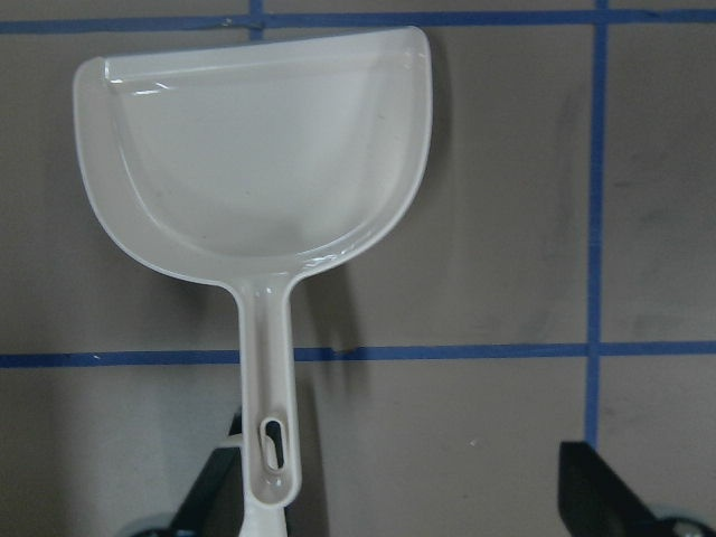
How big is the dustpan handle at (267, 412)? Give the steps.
Physical size ≈ 13.6 cm
Edge pixels: (259, 278), (273, 507)
Size in the image = √((273 − 259)² + (507 − 278)²) = 229 px
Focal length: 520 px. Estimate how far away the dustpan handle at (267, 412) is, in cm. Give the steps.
Distance from the camera = focal length × physical size / size in the image = 520 × 13.6 / 229 = 30.9 cm
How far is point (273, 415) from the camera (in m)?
0.312
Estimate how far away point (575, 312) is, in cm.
41.6
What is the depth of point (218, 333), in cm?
41.0
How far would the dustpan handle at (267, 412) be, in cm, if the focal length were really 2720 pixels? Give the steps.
Distance from the camera = focal length × physical size / size in the image = 2720 × 13.6 / 229 = 161.5 cm
